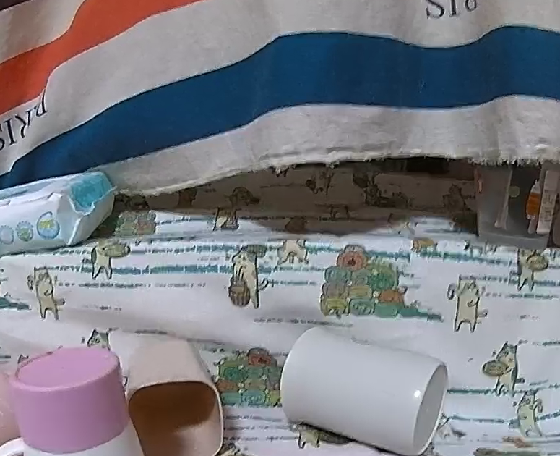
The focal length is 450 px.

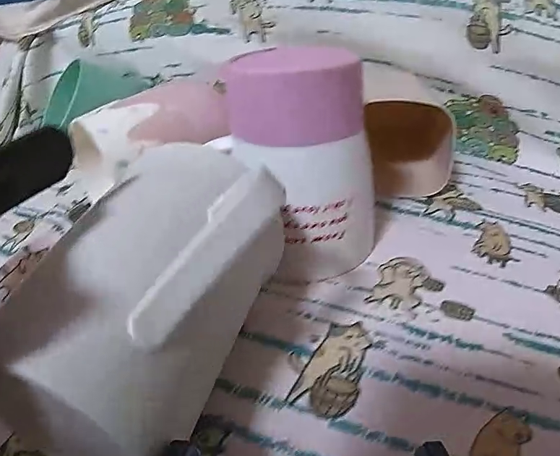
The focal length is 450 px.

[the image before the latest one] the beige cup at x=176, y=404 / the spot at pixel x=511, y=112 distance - 362 millimeters
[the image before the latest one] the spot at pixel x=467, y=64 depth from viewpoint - 373 millimeters
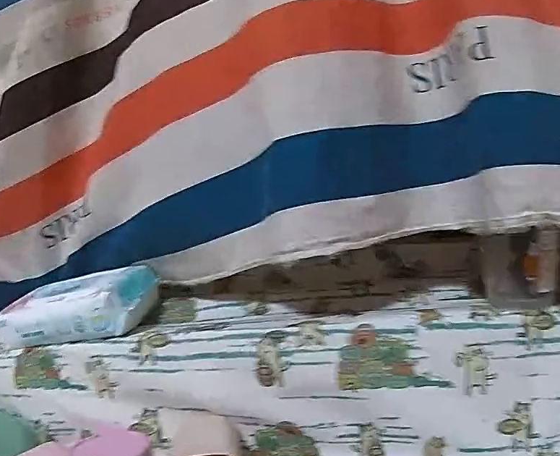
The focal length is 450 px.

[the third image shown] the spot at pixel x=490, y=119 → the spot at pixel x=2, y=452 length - 606 millimeters
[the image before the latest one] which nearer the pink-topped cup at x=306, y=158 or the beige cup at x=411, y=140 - the pink-topped cup
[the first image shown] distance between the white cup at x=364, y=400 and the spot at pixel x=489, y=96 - 271 millimeters
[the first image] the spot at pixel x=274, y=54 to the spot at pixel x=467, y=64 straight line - 176 millimeters
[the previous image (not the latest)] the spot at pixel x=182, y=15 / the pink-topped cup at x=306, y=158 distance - 286 millimeters
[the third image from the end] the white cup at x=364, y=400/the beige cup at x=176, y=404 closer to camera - the white cup
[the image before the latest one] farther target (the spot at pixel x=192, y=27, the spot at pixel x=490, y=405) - the spot at pixel x=192, y=27
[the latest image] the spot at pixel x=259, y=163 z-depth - 433 millimeters
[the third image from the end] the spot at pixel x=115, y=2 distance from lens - 408 millimeters
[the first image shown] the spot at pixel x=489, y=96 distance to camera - 341 millimeters
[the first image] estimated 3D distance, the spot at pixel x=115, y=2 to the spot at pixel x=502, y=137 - 394 millimeters
